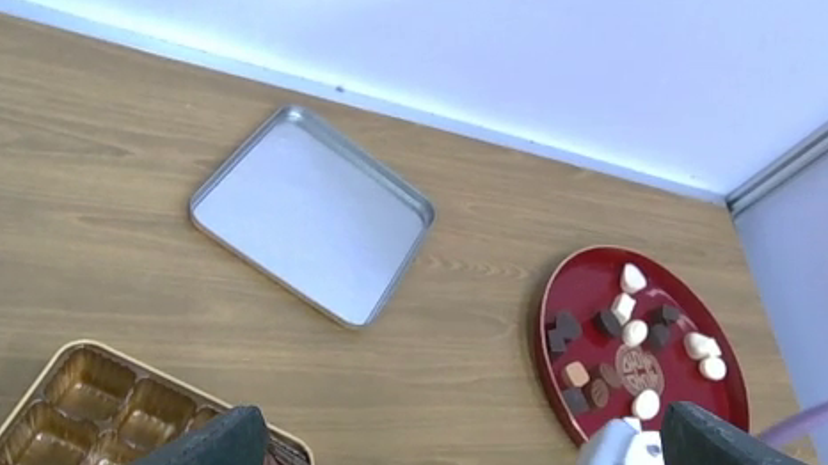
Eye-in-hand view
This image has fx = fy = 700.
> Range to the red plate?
~78.5 centimetres.
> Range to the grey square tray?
~64.6 centimetres.
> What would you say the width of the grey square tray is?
~18.7 centimetres.
